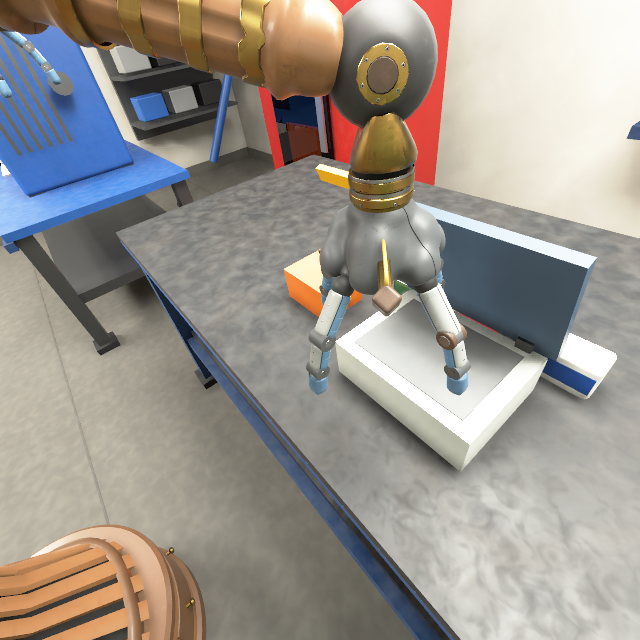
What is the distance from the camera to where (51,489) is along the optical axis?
145.8 cm

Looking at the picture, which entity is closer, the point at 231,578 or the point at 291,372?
the point at 291,372

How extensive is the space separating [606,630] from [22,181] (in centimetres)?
260.2

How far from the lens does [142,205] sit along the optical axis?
2.743 meters

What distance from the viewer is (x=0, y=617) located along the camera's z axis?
730 millimetres

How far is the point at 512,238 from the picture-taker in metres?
0.393

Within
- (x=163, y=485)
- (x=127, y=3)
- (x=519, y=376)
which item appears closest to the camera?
(x=127, y=3)

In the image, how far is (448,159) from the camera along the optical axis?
2443 mm

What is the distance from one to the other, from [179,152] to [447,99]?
3.191 metres

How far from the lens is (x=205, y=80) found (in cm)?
372.9

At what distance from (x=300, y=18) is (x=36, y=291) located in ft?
10.959

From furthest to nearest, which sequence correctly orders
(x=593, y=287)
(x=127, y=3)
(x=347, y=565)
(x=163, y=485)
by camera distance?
1. (x=163, y=485)
2. (x=347, y=565)
3. (x=593, y=287)
4. (x=127, y=3)

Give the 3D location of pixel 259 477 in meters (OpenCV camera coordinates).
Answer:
(-0.245, 0.637, 1.382)

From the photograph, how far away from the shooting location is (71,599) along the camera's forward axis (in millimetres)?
836

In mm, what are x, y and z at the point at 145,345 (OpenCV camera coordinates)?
(-1054, 154, 2065)

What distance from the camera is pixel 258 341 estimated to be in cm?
73.7

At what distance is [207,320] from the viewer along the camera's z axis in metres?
0.812

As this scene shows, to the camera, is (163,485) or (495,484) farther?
(163,485)

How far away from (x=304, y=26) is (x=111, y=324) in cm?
246.7

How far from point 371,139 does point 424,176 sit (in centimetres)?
186.7

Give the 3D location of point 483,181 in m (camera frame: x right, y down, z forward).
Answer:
(1.112, -0.942, 2.326)

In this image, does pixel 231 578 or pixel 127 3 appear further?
pixel 231 578

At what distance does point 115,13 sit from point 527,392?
64.2 centimetres
